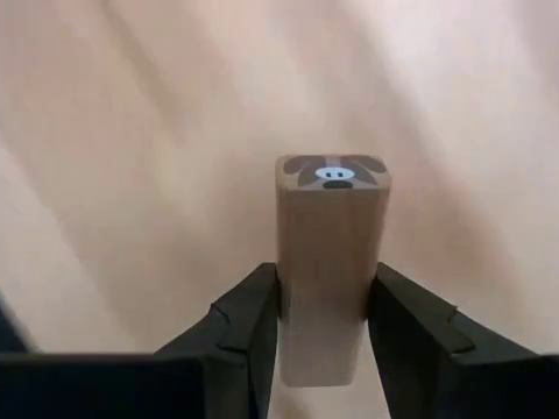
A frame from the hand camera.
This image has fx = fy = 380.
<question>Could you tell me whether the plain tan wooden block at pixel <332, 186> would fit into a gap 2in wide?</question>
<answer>Yes</answer>
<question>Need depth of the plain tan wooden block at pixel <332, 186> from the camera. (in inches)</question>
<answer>3.0in</answer>
